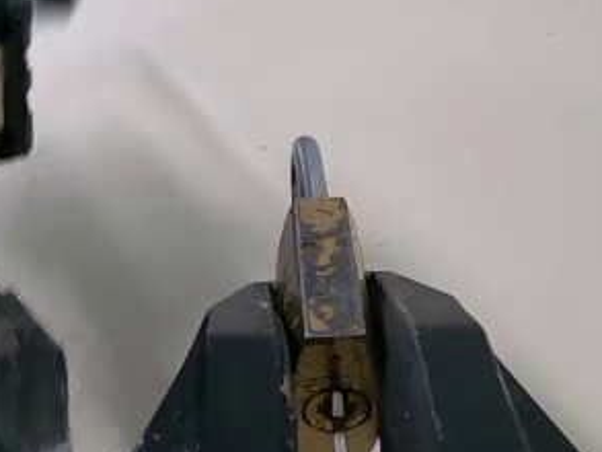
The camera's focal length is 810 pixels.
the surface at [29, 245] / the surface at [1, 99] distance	14 cm.
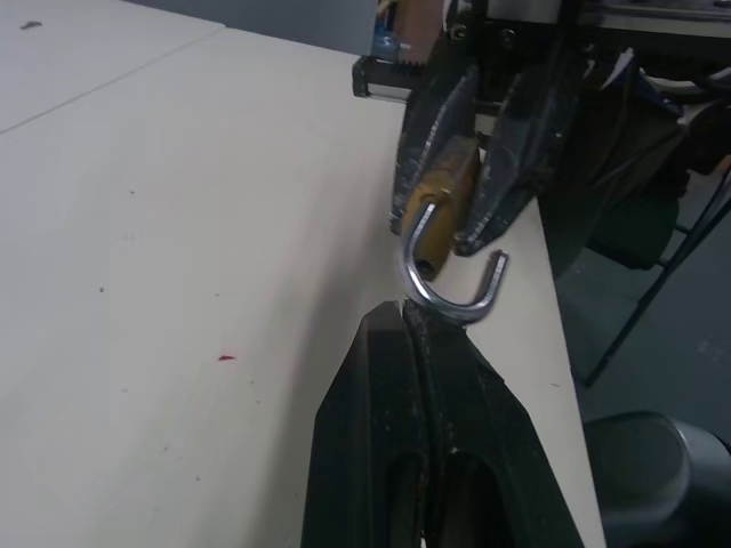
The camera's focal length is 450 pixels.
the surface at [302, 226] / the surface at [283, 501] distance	15 cm.
